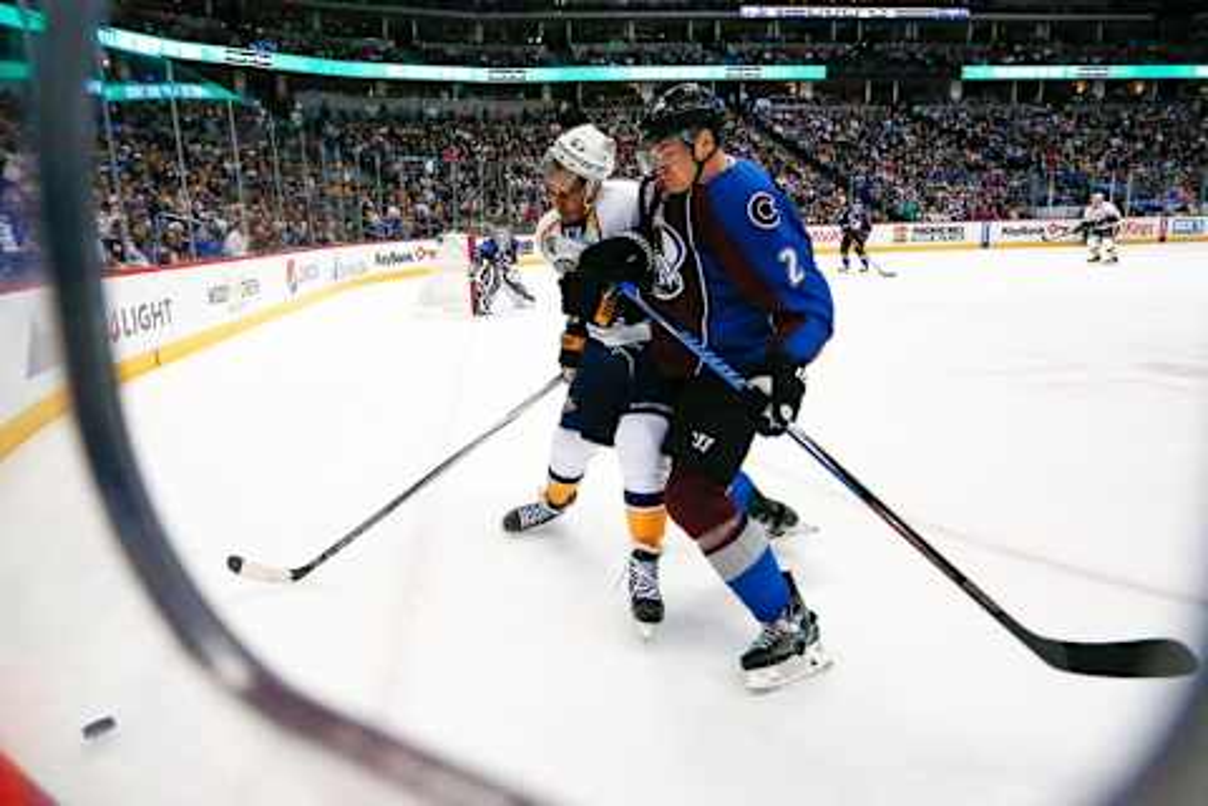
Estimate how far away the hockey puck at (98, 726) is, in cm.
149.6
